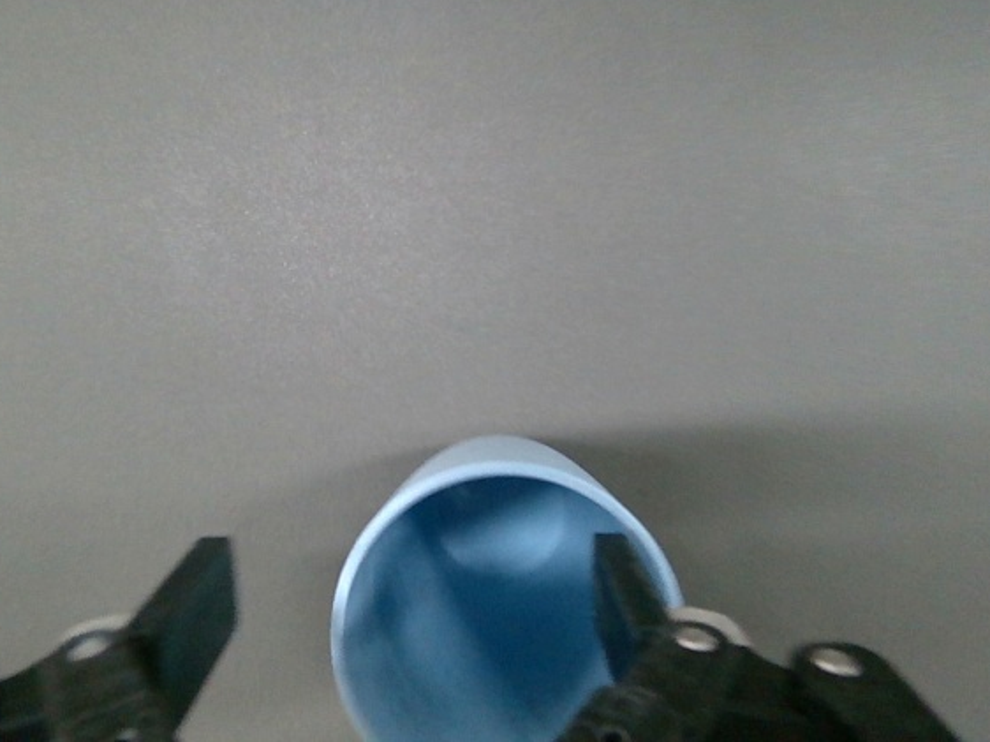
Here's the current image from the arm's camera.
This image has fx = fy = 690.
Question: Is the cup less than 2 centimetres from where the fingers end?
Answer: no

